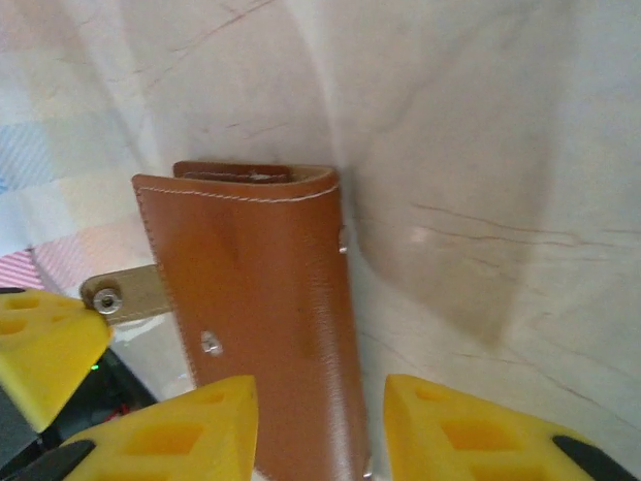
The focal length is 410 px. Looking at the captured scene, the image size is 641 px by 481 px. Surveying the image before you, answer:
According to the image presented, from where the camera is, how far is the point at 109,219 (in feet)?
0.781

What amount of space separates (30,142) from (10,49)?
0.082 m

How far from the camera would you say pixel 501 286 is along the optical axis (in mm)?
77

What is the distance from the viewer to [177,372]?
10.14 inches

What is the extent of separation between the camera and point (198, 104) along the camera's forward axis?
4.98 inches

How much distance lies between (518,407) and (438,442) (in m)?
0.032

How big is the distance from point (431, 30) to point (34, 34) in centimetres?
23.4

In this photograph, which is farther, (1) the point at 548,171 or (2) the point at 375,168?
(2) the point at 375,168

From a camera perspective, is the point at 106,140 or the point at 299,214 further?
the point at 106,140

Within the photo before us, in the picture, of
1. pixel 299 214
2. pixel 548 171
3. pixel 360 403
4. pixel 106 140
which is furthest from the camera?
pixel 106 140

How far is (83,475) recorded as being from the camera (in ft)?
0.177

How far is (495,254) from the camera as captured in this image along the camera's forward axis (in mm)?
75

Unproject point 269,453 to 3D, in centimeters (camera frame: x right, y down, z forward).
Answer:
(-1.7, 7.0, 13.2)

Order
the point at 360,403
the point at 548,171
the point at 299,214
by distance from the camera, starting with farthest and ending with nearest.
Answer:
the point at 360,403 → the point at 299,214 → the point at 548,171

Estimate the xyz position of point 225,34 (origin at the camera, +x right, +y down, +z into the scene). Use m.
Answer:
(-0.025, -0.054, 0.106)

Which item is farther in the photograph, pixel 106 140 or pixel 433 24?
pixel 106 140

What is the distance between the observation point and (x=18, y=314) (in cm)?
14.3

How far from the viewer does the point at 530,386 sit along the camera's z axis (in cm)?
8.0

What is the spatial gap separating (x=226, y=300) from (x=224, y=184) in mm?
35

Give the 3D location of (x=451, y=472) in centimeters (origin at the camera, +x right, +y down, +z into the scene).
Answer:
(1.8, 3.1, 5.5)

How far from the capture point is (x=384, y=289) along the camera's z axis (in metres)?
0.099

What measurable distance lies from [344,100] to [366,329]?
0.059m

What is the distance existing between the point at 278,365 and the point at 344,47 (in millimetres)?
79
